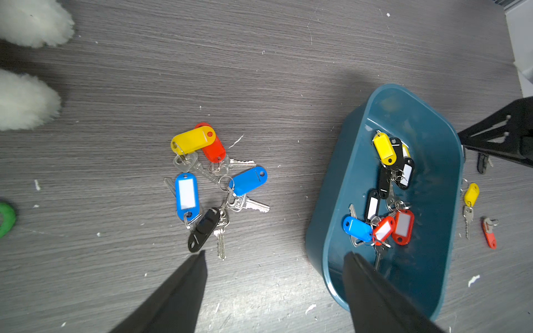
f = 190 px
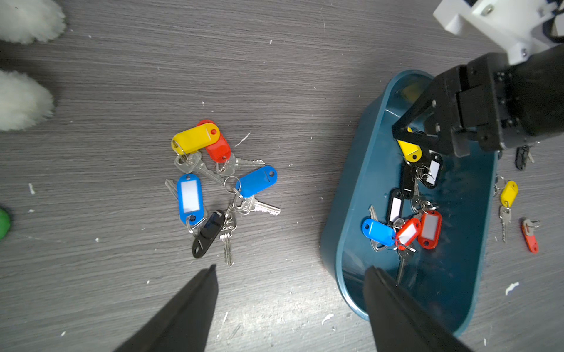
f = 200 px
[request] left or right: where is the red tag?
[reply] right
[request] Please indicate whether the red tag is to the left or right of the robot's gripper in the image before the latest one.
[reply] right
